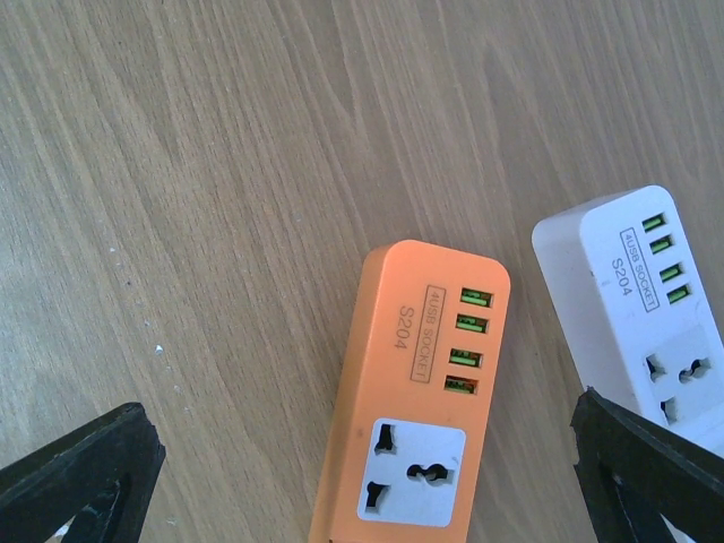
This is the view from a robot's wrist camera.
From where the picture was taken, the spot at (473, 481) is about 0.153 m away.
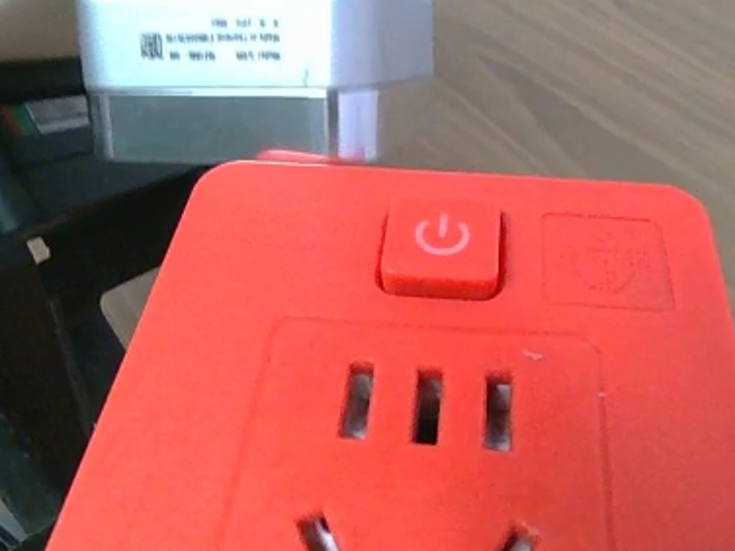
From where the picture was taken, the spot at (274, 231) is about 0.083 m away.
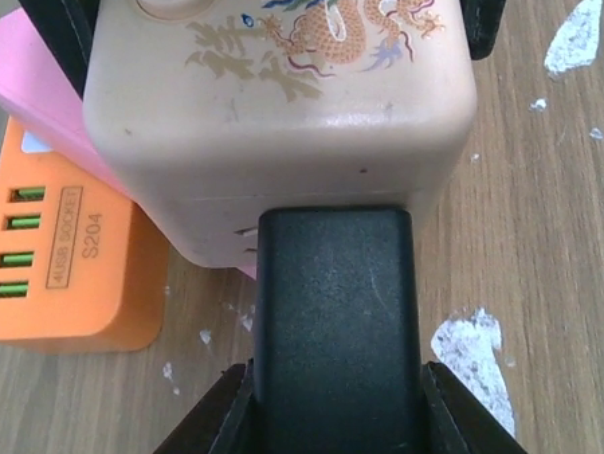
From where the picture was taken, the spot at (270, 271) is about 0.084 m away.
